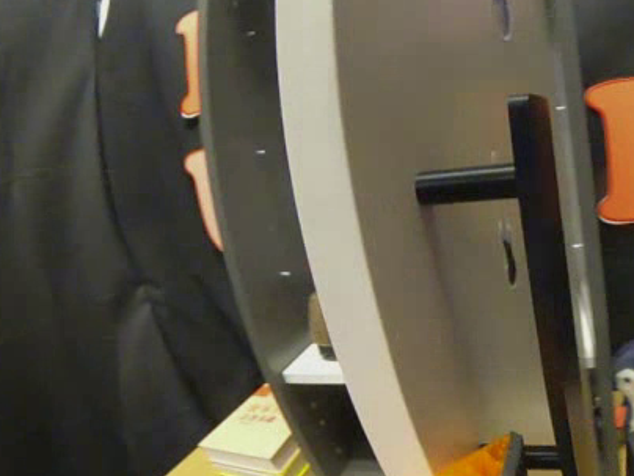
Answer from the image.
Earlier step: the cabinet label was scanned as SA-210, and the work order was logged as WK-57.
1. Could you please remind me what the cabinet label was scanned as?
The cabinet label was scanned as SA-210.
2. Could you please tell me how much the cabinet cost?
I can't tell from the photo.
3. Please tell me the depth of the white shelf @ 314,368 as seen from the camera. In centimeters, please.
58.1
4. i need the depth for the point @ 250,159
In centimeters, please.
61.0
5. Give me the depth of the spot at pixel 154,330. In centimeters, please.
133.4
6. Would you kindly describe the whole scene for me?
A cabinet with an open, light-coloured door fills much of the view, and its dark interior can be seen beside the door. Black fabric hangs in the background with some orange shapes on it. Near the bottom, there are what look like books and a bright orange item.
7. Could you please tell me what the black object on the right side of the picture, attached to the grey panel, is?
It is a long black bar handle.
